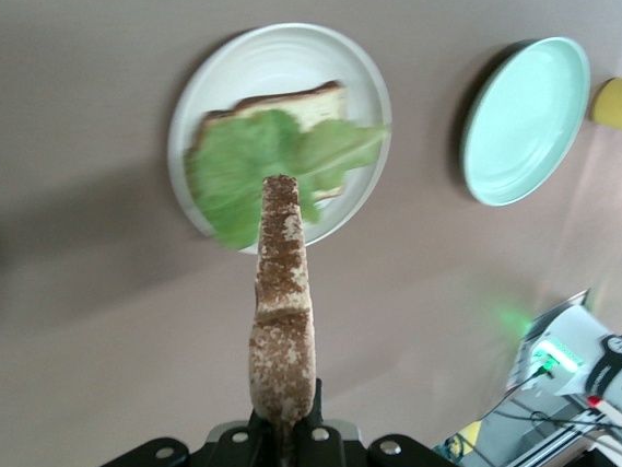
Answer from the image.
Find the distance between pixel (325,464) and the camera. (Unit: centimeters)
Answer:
The camera is 10.0 centimeters from pixel (325,464).
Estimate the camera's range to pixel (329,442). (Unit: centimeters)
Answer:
That's 11.2 centimeters.
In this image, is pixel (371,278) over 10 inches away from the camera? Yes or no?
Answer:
yes
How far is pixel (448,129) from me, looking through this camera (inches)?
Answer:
18.6 inches or so.
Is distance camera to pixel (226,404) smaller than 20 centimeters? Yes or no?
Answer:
no
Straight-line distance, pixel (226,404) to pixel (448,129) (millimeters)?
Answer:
414 millimeters or so.
